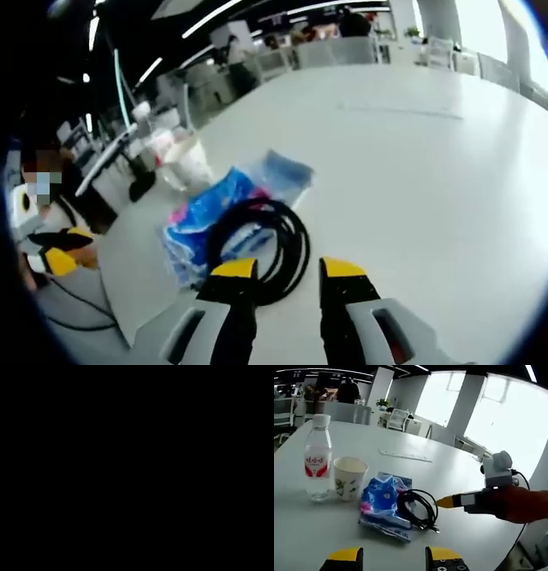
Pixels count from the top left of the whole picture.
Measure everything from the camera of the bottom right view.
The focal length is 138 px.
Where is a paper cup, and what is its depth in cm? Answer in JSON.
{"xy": [349, 478], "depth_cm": 25.0}
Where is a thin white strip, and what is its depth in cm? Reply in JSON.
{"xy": [405, 455], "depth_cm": 64.5}
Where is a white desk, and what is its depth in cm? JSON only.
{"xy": [280, 528], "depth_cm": 17.4}
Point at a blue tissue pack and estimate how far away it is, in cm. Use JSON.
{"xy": [384, 503], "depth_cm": 29.7}
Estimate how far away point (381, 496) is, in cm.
31.2
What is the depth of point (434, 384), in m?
3.424
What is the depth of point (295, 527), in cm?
19.1
